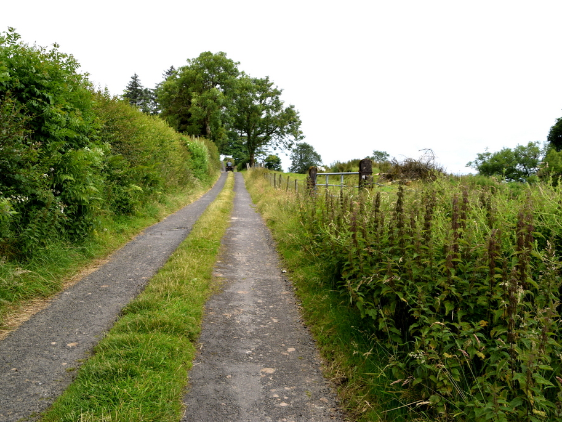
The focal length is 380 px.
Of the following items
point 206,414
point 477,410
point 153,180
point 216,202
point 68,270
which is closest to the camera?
point 477,410

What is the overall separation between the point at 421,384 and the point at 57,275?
5.35 meters

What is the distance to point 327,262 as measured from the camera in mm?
5817

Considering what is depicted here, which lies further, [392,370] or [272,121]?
[272,121]

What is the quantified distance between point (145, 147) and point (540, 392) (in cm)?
1307

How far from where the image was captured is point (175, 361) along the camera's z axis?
3.48 m

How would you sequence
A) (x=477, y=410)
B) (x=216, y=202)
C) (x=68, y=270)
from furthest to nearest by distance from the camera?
(x=216, y=202) → (x=68, y=270) → (x=477, y=410)

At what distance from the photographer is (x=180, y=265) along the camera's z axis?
6.35 metres

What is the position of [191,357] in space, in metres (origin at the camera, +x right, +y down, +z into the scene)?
(-0.86, 1.41, 3.65)

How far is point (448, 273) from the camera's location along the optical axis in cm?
308

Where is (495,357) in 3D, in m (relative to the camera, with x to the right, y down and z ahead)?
(1.36, 0.92, 2.45)

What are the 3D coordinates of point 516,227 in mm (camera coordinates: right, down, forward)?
(2044, 144, 3359)

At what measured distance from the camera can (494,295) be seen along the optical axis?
2733mm

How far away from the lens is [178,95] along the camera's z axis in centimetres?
4529

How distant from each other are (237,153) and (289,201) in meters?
67.8

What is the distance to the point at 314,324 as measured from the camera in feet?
14.9

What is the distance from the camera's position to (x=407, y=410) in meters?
2.79

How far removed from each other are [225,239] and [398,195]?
230 inches

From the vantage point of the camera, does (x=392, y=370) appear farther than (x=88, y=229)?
No

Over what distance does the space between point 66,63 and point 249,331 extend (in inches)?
252

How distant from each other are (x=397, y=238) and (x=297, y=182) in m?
11.5

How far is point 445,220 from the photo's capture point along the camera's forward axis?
4.18m

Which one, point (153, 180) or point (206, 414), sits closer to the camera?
point (206, 414)
